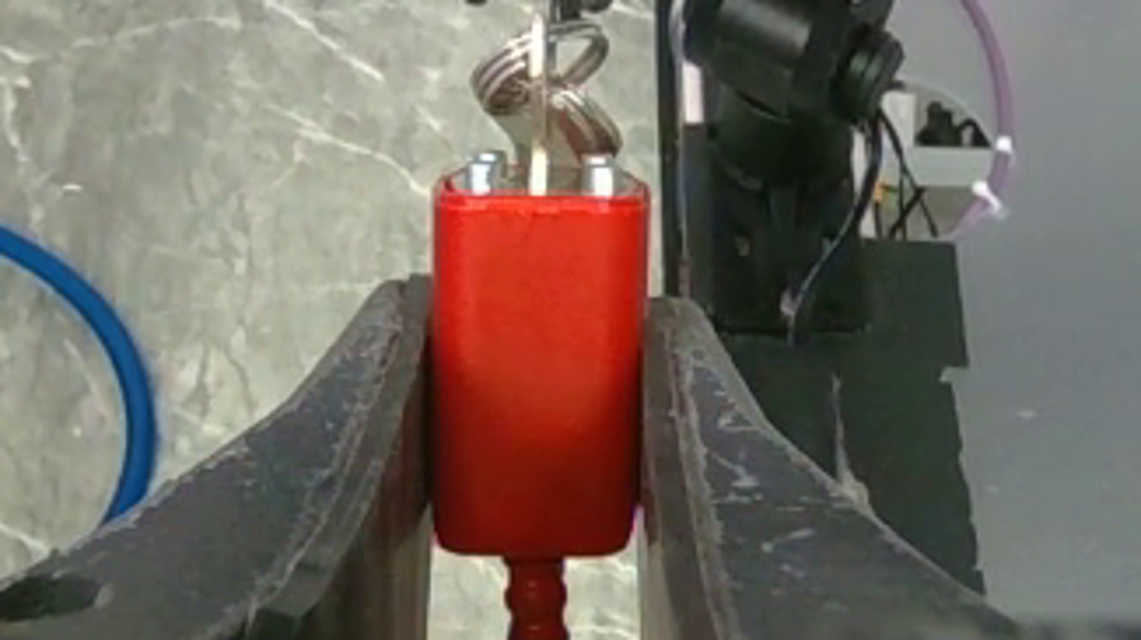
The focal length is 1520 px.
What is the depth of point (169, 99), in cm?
75.0
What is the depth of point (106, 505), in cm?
62.2
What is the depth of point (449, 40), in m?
0.779
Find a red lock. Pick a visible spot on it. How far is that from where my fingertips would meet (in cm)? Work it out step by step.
Where the fingertips would meet: pixel (557, 327), depth ≈ 14.9 cm
Red lock: pixel (533, 316), depth ≈ 12.3 cm
Ahead = object depth − fingertip depth = 12.3 − 14.9 = -2.6 cm
Right of the fingertips ≈ -0.1 cm
Down from the fingertips ≈ -0.4 cm
Distance = √(ahead² + right² + down²) = √((-2.6)² + (-0.1)² + (-0.4)²) = 2.6 cm
